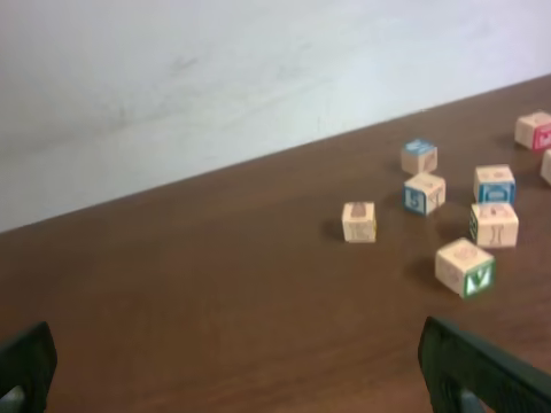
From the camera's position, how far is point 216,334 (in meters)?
0.342

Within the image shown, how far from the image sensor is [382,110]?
2.059 feet

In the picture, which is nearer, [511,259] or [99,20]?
[511,259]

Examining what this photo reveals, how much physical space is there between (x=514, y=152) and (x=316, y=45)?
0.297 m

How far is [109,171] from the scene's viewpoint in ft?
1.963

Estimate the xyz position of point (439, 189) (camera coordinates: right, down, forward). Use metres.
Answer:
(0.171, -0.017, 0.410)

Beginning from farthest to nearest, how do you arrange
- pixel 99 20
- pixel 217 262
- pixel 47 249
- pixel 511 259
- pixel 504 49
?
pixel 504 49 > pixel 47 249 > pixel 99 20 > pixel 217 262 > pixel 511 259

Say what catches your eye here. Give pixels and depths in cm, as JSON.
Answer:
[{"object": "pale wall", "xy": [158, 93], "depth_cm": 54.8}, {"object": "green-edged block", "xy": [465, 267], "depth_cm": 31.1}]

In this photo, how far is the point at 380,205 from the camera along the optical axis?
0.451 meters

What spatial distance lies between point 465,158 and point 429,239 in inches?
6.37

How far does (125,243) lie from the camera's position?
500mm

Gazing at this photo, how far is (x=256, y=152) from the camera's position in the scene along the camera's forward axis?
0.627 meters

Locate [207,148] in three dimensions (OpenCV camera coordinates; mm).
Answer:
(-114, -95, 608)

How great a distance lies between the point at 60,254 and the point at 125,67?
0.289 meters

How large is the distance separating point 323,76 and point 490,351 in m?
0.552

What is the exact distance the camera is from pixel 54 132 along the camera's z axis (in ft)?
1.804

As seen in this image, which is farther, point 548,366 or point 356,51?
point 356,51

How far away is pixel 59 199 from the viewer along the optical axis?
1.995ft
